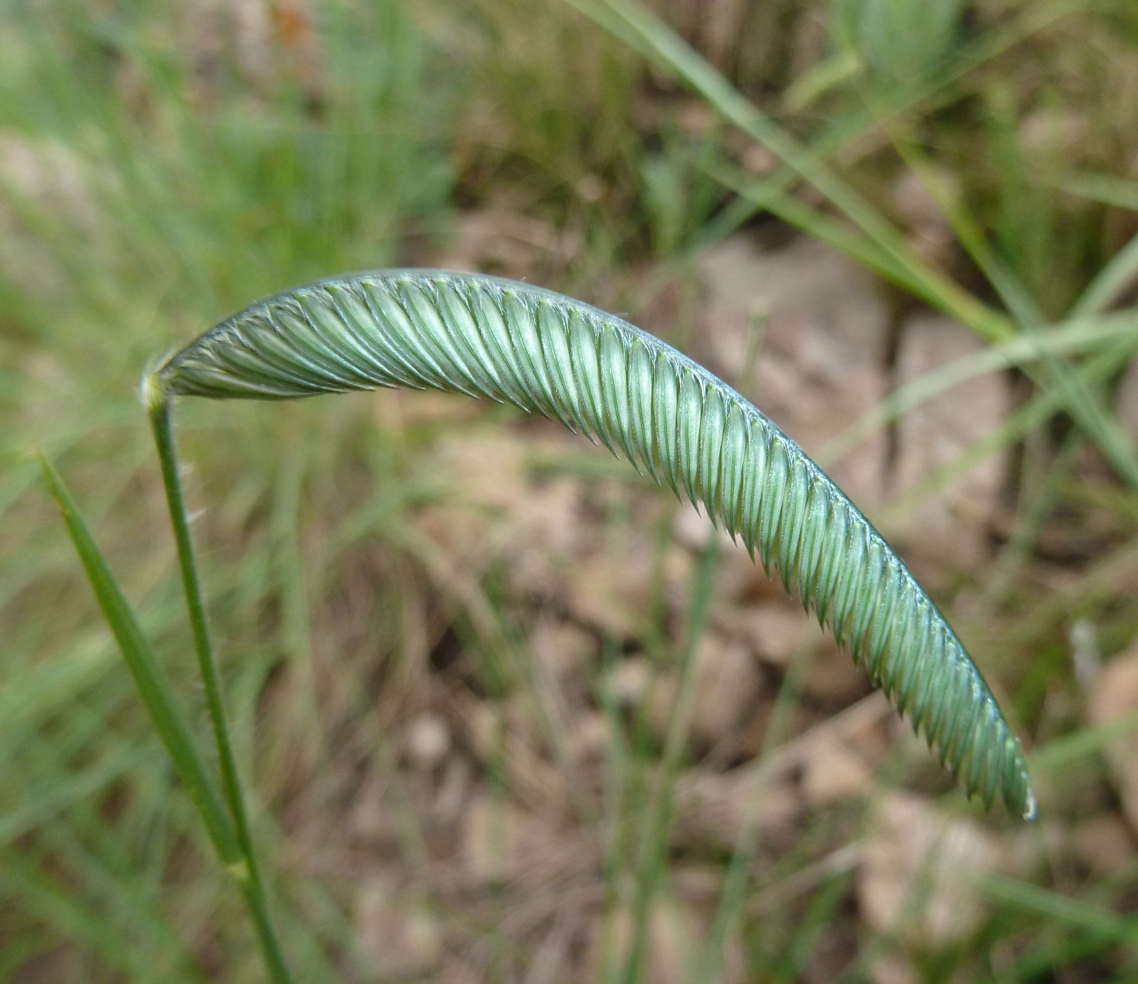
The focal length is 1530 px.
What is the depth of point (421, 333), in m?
0.102
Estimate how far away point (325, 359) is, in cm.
10.1
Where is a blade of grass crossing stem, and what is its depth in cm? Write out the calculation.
Position in the image: (149, 678)
Edge pixels: (43, 460), (238, 862)
Span in pixels = sqrt((238 - 43)^2 + (862 - 460)^2) = 447 px
True span ≈ 3.6 cm
Distance from the camera = focal length * true span / span in pixels = 1530 * 3.6 / 447 = 12.3 cm
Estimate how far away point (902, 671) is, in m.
0.106
